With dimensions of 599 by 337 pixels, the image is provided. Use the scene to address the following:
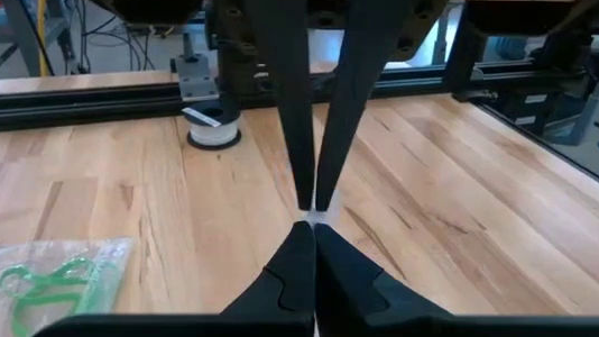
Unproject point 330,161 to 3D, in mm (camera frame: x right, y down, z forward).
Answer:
(10, -2, 119)

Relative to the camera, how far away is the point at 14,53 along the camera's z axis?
268.3 centimetres

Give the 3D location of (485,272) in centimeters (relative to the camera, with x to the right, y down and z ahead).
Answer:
(15.2, 8.6, 30.3)

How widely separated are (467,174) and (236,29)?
361mm

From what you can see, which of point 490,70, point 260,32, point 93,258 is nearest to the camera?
point 260,32

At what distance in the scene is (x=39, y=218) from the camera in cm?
31.4

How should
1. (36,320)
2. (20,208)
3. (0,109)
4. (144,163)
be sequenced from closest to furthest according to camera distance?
(36,320) → (20,208) → (144,163) → (0,109)

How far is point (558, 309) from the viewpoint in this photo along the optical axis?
10.92 inches

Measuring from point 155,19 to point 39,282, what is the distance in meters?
0.226

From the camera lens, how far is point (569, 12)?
5.43 inches

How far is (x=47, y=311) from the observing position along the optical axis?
239 mm

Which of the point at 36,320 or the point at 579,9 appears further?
the point at 36,320

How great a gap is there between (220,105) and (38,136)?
22.4cm

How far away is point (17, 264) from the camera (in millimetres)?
270

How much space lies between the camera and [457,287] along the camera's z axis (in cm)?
28.8

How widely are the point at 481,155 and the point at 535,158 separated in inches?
2.65

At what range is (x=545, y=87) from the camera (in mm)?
674

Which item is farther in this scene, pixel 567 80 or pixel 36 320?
pixel 567 80

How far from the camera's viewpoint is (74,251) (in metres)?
0.284

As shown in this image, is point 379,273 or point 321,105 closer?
point 379,273

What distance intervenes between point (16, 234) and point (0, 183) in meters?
0.090

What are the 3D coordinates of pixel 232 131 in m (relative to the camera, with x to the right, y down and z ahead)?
(-0.081, -0.044, 0.437)

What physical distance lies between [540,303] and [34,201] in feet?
1.461
